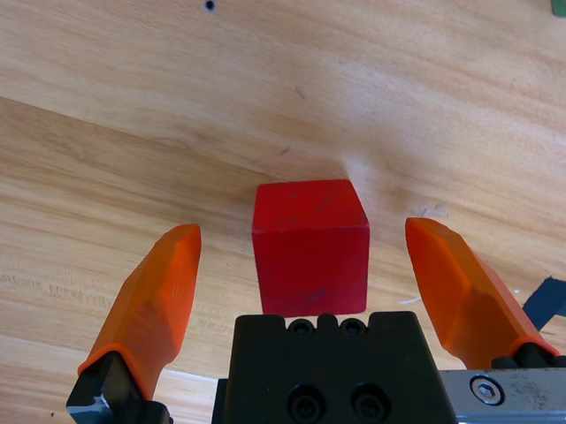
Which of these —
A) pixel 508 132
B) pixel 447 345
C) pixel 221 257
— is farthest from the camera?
pixel 221 257

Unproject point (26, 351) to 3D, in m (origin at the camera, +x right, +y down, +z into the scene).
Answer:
(-0.150, 0.080, 0.202)

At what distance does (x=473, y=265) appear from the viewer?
0.339 ft

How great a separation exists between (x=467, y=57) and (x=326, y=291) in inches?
3.92

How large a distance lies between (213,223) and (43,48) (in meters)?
0.092

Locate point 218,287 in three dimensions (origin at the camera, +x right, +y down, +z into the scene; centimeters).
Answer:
(-3.2, 3.7, 17.9)

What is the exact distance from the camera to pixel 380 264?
6.75 inches

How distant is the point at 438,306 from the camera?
0.115 m

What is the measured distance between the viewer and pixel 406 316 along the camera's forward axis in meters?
0.079

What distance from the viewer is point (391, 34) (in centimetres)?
12.3

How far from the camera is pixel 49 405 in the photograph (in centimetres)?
22.7

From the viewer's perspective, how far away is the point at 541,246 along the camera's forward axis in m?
0.166

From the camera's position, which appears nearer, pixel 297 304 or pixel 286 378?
pixel 286 378

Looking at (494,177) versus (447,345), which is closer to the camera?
(447,345)

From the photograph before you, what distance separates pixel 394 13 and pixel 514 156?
0.078m

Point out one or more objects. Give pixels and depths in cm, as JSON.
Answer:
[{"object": "red cube", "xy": [311, 245], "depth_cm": 11.4}]

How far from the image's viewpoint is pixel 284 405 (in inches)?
2.43

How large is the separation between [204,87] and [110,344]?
95 mm
